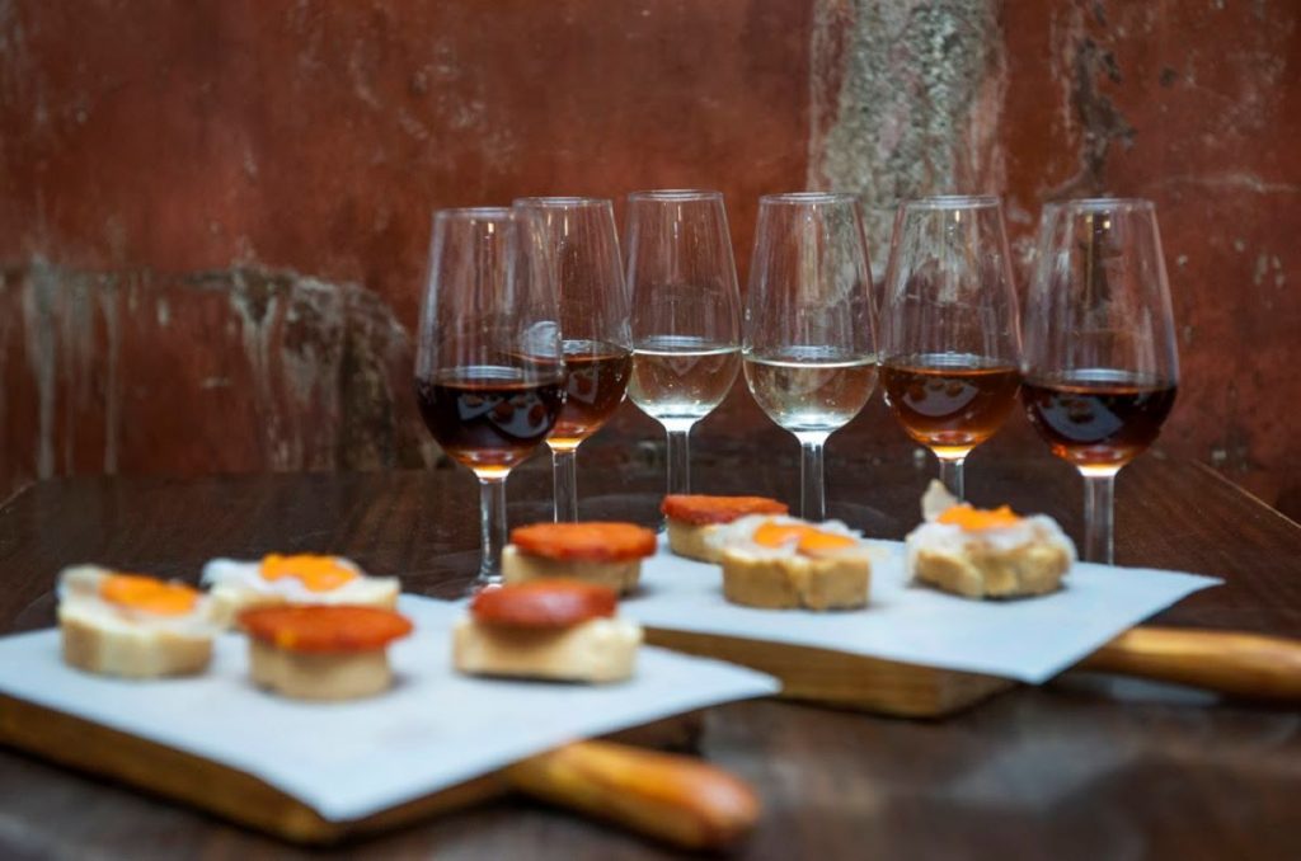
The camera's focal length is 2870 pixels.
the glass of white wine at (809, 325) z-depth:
125 cm
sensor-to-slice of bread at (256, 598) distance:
98 cm
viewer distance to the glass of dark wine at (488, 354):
113 cm
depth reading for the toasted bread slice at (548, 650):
92 cm
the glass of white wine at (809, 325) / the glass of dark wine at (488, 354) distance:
18 cm
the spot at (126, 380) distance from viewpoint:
170 cm
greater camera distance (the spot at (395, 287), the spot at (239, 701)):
the spot at (395, 287)
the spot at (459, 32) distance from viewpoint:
163 cm
